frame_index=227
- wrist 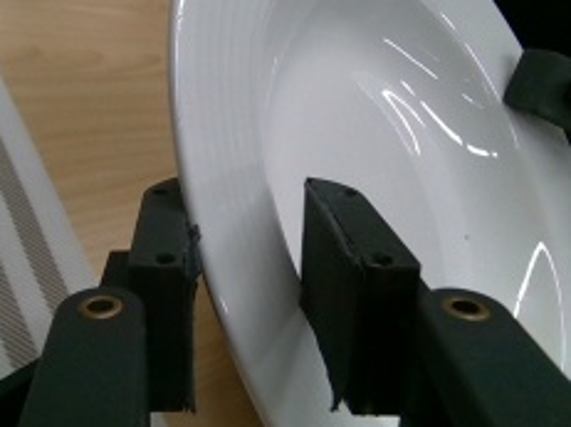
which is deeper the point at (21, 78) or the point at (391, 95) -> the point at (21, 78)
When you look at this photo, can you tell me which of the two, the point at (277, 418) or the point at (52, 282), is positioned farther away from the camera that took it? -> the point at (52, 282)
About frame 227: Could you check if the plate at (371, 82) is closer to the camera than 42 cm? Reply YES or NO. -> YES
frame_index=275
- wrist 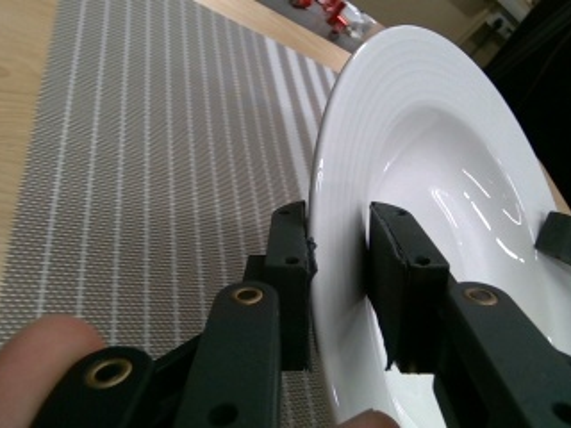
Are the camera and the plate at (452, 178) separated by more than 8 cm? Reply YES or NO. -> YES
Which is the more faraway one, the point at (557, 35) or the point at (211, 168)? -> the point at (557, 35)
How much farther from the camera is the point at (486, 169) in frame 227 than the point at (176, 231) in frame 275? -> 3.4 cm
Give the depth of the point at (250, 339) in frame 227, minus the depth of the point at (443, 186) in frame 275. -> -9.2 cm
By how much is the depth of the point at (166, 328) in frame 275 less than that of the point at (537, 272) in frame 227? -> 6.2 cm
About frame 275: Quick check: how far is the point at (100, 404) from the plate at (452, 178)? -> 17.7 cm
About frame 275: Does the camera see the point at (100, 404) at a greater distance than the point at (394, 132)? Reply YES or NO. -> NO
